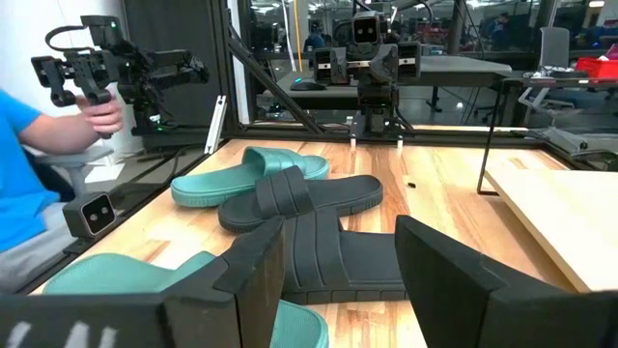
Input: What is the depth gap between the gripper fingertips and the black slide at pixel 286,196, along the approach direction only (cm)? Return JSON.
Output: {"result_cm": 27.4}
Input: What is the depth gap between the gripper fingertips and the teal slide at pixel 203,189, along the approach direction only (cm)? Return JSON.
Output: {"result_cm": 32.3}
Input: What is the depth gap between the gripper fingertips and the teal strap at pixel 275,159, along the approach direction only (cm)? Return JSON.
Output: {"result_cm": 38.2}
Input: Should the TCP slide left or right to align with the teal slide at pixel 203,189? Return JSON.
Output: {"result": "left"}
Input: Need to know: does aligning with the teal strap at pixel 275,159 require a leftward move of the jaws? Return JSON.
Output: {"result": true}
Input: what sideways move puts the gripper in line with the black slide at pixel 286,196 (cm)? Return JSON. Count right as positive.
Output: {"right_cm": -4.8}
